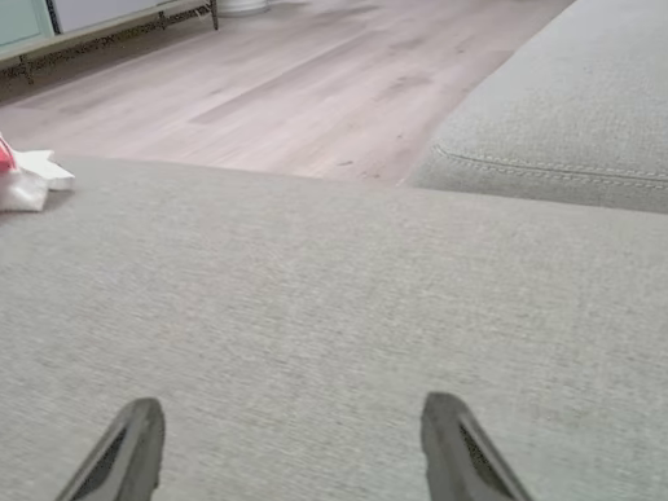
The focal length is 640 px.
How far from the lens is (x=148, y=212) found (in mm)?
330

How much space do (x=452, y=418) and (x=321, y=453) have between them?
0.07 m

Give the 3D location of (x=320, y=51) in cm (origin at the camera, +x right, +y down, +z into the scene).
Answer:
(-5.7, -71.9, 250.9)

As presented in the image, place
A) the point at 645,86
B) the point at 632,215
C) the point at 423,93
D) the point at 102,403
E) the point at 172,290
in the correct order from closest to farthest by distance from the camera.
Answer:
the point at 102,403, the point at 172,290, the point at 632,215, the point at 645,86, the point at 423,93

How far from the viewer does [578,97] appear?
20.95 inches

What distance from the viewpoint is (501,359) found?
0.639 feet

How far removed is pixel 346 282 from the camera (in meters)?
0.24

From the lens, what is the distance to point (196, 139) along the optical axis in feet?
5.62

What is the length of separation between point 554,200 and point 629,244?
21.3cm

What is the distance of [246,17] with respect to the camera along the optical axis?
10.673ft

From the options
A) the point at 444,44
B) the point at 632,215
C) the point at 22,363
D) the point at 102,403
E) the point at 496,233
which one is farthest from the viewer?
the point at 444,44

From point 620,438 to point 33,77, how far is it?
2.66 m

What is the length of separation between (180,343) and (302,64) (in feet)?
7.33

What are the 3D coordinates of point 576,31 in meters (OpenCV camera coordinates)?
(0.249, -0.222, 0.727)

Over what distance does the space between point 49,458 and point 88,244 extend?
144mm

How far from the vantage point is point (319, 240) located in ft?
0.93

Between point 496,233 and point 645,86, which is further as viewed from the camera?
point 645,86

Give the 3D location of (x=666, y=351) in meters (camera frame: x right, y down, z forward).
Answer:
(0.099, 0.031, 0.196)

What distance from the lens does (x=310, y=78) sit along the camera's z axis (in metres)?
2.15

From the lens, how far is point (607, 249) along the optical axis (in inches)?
10.41

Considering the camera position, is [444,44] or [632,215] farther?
[444,44]

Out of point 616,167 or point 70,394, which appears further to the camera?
point 616,167

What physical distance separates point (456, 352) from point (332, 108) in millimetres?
1699
